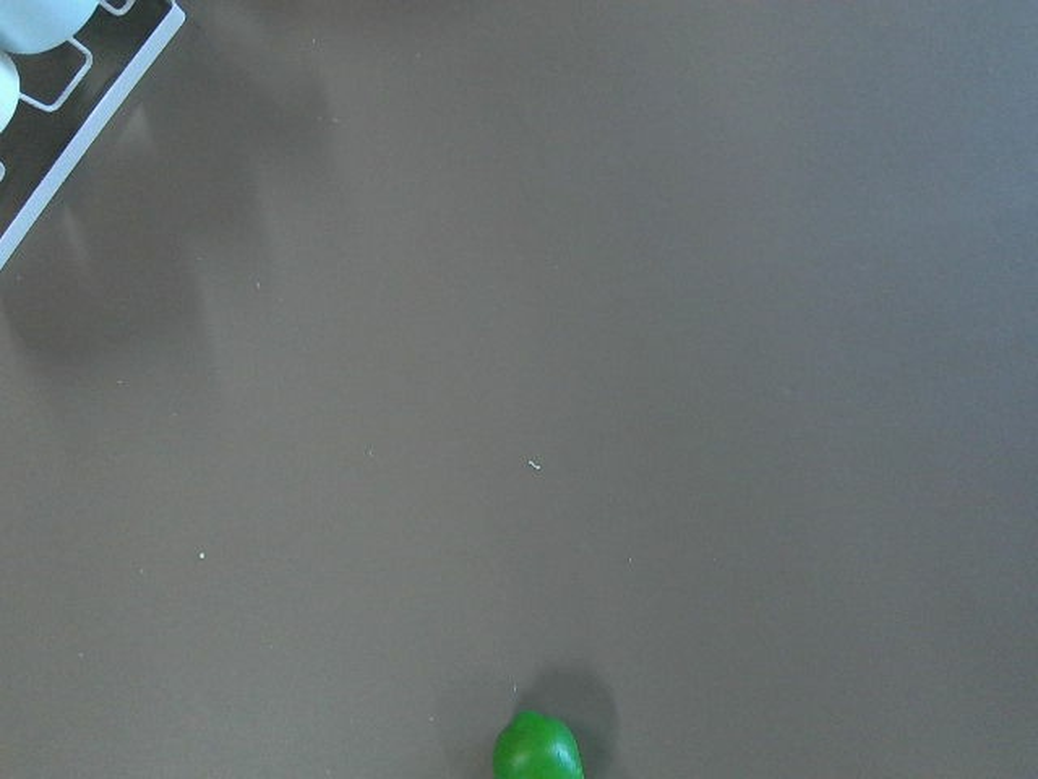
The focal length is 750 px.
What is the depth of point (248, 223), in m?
0.463
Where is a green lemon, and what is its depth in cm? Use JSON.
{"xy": [536, 747], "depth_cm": 41.0}
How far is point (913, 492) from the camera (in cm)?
44.5
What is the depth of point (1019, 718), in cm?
43.7
